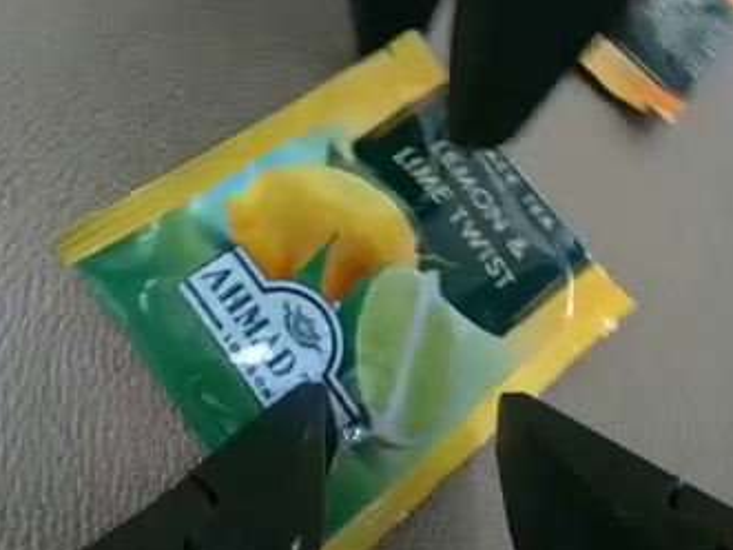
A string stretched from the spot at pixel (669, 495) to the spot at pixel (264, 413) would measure 4.9 centimeters.
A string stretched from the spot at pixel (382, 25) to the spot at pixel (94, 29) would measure 4.7 centimeters.
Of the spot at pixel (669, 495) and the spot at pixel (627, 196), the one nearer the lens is the spot at pixel (669, 495).
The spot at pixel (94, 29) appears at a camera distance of 10.1 centimeters.
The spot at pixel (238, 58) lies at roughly 10.8 centimeters from the camera.
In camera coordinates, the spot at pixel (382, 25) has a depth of 12.1 centimeters.
